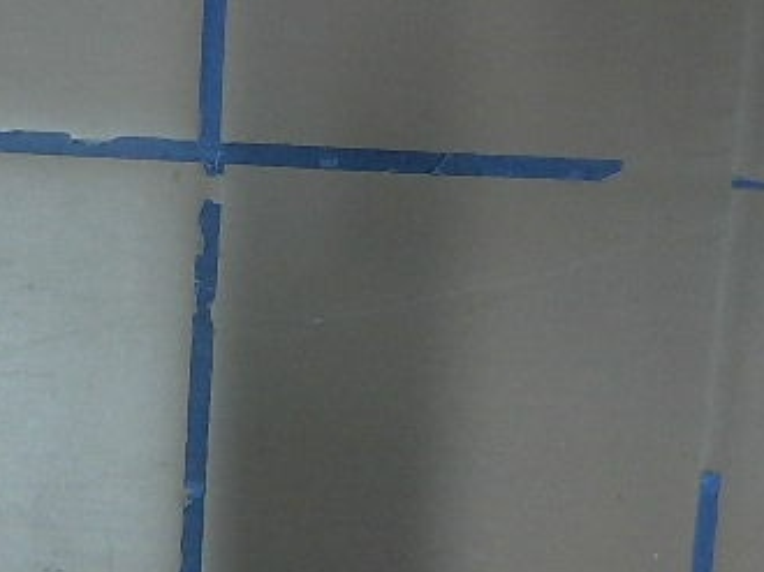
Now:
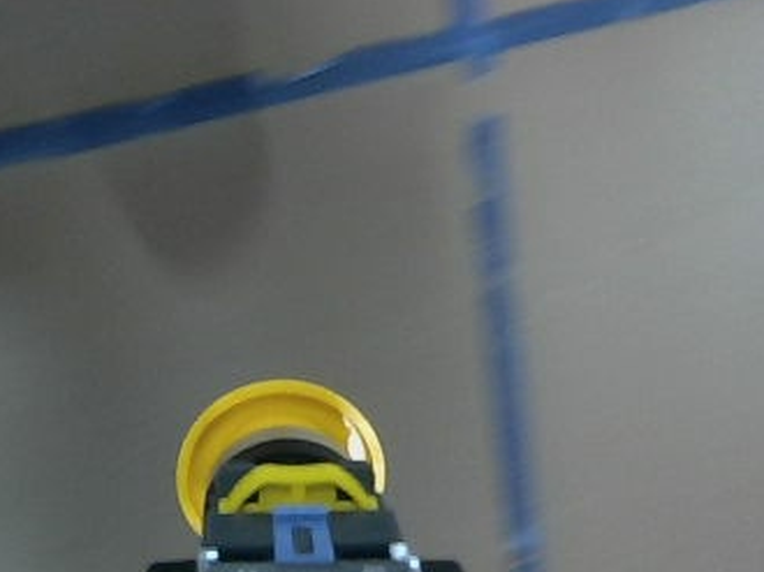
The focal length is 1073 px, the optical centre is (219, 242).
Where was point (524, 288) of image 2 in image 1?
[228, 322]
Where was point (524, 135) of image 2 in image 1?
[249, 222]
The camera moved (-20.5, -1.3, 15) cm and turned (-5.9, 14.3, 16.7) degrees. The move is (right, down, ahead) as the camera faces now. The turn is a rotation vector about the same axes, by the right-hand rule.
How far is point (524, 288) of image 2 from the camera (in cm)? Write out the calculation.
In image 1: (228, 322)
Lens distortion: small
Corrected for the turn = (228, 322) rotated by (5.9, -14.3, -16.7) degrees = (-34, 247)
Shift in x = -34 - 524 = -558 px
Pixels from centre = -34 - 219 = -253 px
Depth = (focal length · move right - pixels from centre · move ahead) / shift = (1073 · (-20.5) - (-253) · 15) / (-558) = (-21996.5 - (-3795)) / (-558) = -18201.5 / (-558) = 32.6 cm
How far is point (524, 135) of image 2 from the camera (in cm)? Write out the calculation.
In image 1: (249, 222)
Lens distortion: small
Corrected for the turn = (249, 222) rotated by (5.9, -14.3, -16.7) degrees = (-44, 142)
Shift in x = -44 - 524 = -568 px
Pixels from centre = -44 - 219 = -263 px
Depth = (focal length · move right - pixels from centre · move ahead) / shift = (1073 · (-20.5) - (-263) · 15) / (-568) = (-21996.5 - (-3945)) / (-568) = -18051.5 / (-568) = 31.8 cm
